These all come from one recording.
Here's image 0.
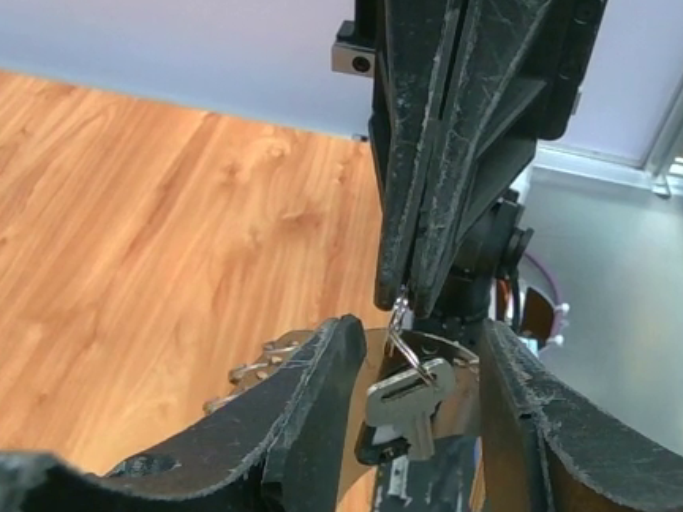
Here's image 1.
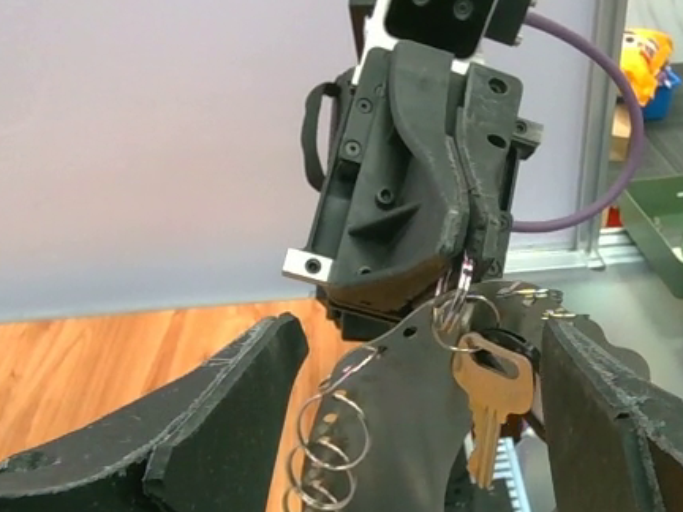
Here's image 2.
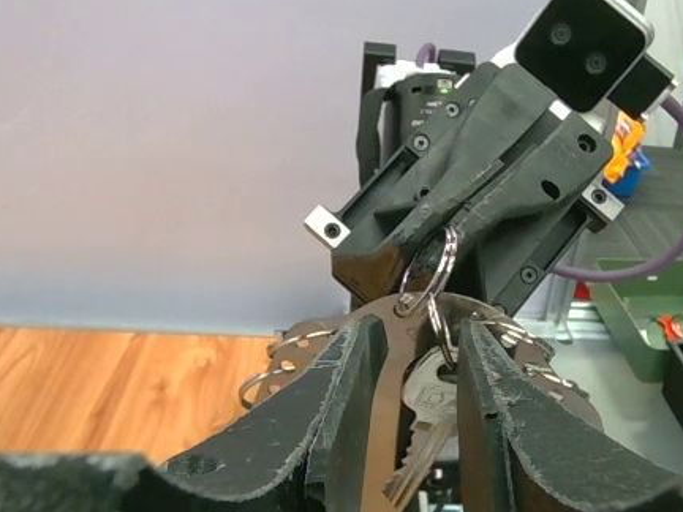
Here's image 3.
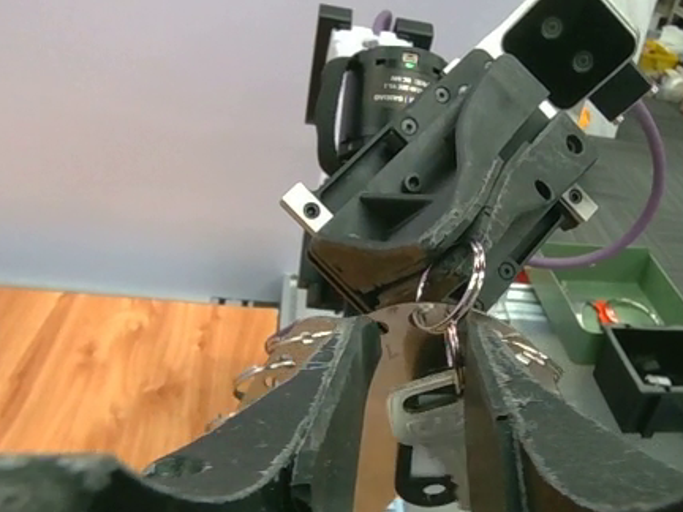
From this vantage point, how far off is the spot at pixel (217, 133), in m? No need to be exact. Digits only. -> 0.84
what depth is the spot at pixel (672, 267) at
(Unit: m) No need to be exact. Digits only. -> 2.84
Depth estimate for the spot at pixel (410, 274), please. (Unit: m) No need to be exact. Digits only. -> 0.17
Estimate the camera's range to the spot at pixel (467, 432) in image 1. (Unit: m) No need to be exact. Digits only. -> 0.19
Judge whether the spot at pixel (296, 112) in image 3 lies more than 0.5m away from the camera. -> Yep.
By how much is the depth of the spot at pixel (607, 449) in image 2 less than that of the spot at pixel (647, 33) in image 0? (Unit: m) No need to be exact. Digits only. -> 0.65
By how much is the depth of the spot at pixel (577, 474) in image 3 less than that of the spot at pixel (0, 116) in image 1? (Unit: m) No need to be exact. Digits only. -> 0.78
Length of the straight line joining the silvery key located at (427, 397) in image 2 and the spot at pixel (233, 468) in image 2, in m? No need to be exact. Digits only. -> 0.10
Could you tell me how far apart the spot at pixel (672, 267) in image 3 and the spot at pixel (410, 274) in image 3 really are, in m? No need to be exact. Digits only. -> 3.03
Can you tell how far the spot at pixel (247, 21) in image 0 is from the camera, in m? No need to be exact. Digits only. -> 0.82
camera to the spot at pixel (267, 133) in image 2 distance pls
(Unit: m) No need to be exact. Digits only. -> 0.83
